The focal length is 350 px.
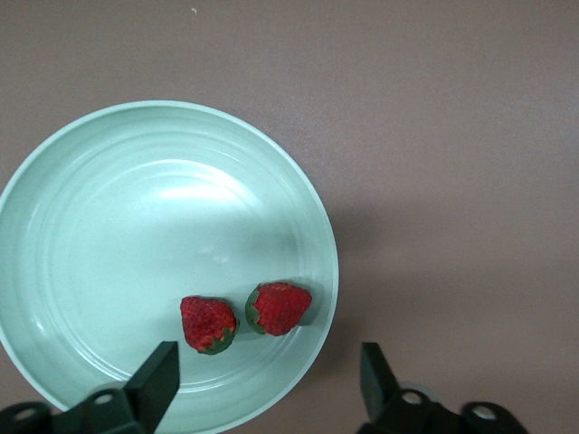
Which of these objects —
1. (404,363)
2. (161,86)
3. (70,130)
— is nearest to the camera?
(70,130)

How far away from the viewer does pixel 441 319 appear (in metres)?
0.235

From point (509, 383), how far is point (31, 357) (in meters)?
0.305

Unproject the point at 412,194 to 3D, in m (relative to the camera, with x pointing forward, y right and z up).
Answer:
(0.227, 0.078, 0.017)

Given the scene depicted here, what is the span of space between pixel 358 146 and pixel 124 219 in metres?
0.151

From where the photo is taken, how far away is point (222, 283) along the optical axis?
0.716 ft

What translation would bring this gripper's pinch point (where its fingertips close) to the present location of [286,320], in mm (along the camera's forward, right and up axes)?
(37, 7, 5)

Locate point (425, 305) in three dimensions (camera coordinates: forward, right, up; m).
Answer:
(0.233, 0.089, -0.056)

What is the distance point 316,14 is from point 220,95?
0.256ft

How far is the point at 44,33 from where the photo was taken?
0.208 m

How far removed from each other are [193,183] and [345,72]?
0.117 m

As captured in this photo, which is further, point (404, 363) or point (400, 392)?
point (404, 363)

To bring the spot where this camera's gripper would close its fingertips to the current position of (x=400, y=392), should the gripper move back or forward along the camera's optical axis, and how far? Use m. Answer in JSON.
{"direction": "back", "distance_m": 0.053}

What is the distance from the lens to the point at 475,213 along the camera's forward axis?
23.0 cm

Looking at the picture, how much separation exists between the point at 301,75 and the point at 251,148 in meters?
0.059

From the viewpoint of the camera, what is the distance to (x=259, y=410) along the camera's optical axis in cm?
20.7

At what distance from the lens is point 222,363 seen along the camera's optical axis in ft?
0.721

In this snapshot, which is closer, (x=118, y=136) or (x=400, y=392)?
(x=400, y=392)

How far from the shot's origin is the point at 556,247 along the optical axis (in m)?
0.235

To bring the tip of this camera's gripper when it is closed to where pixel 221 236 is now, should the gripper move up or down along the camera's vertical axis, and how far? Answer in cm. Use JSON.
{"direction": "up", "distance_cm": 5.3}

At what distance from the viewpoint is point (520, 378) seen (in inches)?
9.46

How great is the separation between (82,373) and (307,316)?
0.139m

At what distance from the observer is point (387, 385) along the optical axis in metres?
0.117

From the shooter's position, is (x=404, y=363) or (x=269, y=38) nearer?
(x=269, y=38)

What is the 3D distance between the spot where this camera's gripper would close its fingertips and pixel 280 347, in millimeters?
56

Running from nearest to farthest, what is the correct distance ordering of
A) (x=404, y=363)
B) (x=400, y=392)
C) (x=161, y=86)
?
(x=400, y=392)
(x=161, y=86)
(x=404, y=363)

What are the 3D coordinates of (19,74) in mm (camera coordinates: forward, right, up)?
(209, -164, 88)
